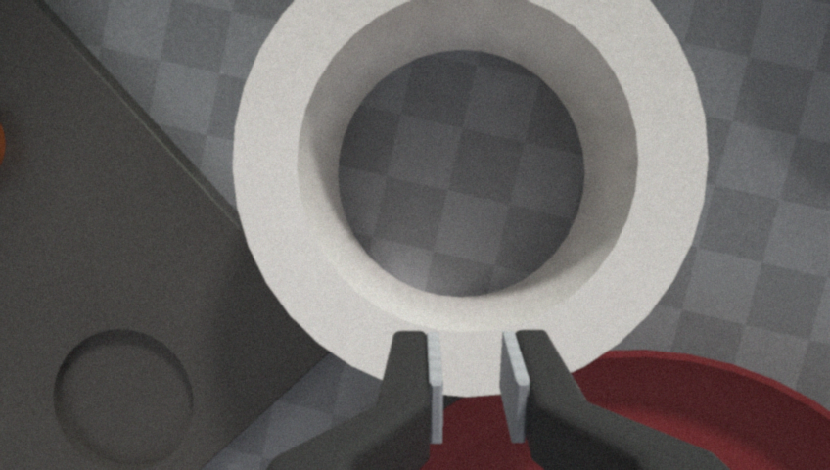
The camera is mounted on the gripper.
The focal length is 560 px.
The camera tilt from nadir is 4 degrees.
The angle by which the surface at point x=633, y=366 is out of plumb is 53 degrees.
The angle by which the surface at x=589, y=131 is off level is 90 degrees.
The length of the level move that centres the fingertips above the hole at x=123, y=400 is 109 millimeters.
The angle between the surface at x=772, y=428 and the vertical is 64 degrees.
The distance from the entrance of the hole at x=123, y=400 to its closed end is 4 millimeters.
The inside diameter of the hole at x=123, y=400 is 45 millimeters.
